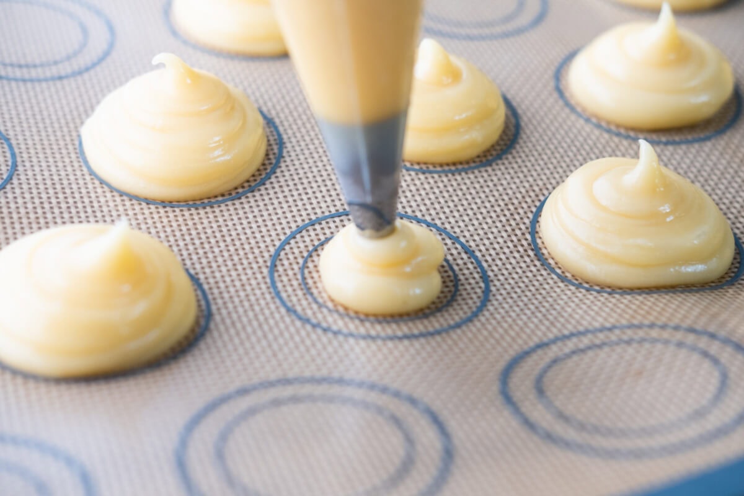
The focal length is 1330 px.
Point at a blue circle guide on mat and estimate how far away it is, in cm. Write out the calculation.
Position in the image: (380, 319)
Edges: (268, 279), (487, 297)
Size in pixels = √((487 - 268)² + (297 - 279)²) = 220 px
Actual size ≈ 4.8 cm
Depth = focal length · actual size / size in pixels = 1330 · 4.8 / 220 = 29.0 cm
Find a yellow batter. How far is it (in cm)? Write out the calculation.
Position in the image: (635, 226)
Edges: (543, 209), (733, 244)
Size in pixels = √((733 - 543)² + (244 - 209)²) = 193 px
Actual size ≈ 4.3 cm
Depth = focal length · actual size / size in pixels = 1330 · 4.3 / 193 = 29.6 cm
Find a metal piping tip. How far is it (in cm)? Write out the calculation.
Position in the image: (368, 170)
Edges: (361, 124), (379, 237)
Size in pixels = √((379 - 361)² + (237 - 124)²) = 114 px
Actual size ≈ 2.3 cm
Depth = focal length · actual size / size in pixels = 1330 · 2.3 / 114 = 26.8 cm
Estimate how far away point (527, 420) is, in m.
0.265
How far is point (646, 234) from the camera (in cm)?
29.7
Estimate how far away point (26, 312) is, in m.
0.264
